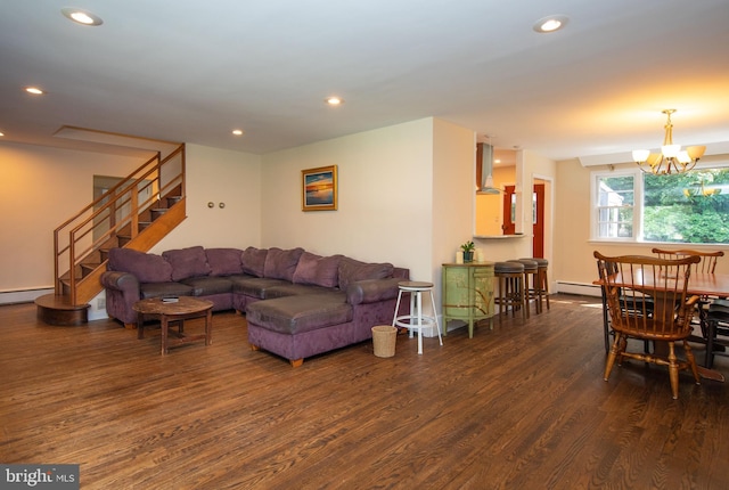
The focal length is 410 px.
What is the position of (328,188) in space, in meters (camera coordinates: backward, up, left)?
(-5.73, 0.79, 0.50)

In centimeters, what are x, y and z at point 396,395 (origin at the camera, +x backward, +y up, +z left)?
(-293, -109, -23)

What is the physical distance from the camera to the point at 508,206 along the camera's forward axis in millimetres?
7875

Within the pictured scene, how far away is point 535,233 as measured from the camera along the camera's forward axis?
7.69 meters

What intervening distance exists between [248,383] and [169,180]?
15.7ft

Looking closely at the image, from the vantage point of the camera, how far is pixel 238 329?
188 inches

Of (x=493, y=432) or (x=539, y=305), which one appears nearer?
(x=493, y=432)

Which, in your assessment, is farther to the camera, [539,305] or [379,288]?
[539,305]

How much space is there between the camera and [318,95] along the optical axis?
3.76 m

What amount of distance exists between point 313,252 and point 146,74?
331 centimetres

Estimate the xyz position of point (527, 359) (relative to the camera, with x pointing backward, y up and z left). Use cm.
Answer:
(-377, -106, -151)

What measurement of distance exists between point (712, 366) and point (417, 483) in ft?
10.4

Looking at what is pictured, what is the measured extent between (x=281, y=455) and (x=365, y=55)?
2595 mm

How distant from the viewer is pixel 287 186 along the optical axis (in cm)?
652

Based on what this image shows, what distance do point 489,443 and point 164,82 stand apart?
12.0 feet

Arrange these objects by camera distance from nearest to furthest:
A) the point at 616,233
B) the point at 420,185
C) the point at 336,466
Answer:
the point at 336,466 → the point at 420,185 → the point at 616,233

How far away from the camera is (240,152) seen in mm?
6762

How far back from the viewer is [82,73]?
3264 mm

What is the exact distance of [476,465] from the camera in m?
2.09

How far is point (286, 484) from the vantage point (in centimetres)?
192

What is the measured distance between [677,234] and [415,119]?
480 centimetres

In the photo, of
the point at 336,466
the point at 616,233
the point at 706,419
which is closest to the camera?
the point at 336,466

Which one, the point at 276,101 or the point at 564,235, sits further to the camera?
the point at 564,235
